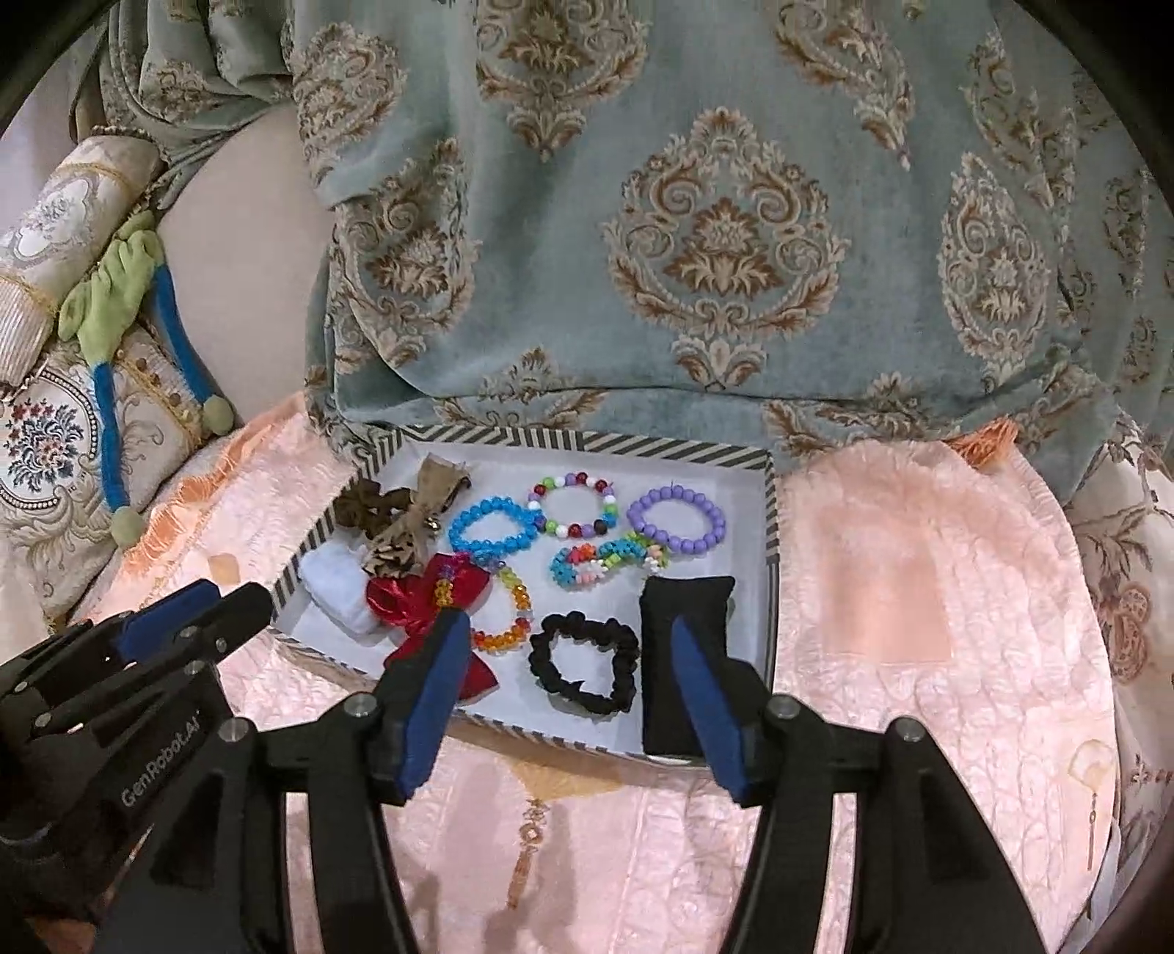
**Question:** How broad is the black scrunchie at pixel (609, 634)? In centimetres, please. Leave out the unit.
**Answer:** 5.9

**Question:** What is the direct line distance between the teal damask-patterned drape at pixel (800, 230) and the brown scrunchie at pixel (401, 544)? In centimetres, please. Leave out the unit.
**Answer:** 40.0

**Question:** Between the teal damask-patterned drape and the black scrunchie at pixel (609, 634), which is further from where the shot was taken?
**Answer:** teal damask-patterned drape

